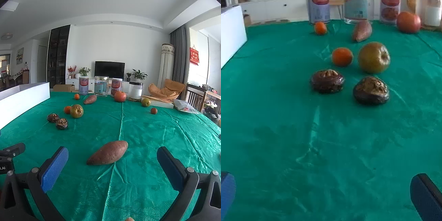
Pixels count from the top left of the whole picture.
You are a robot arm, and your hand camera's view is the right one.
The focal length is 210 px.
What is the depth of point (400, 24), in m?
0.496
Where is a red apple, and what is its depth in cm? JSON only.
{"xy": [408, 22], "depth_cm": 47.9}
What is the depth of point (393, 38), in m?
0.460
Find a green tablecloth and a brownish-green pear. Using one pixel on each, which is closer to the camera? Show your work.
Green tablecloth: at (324, 160), depth ≈ 18.5 cm
Brownish-green pear: at (373, 57), depth ≈ 29.0 cm
Comparison: 18.5 < 29.0
Closer: green tablecloth
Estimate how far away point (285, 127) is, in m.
0.224
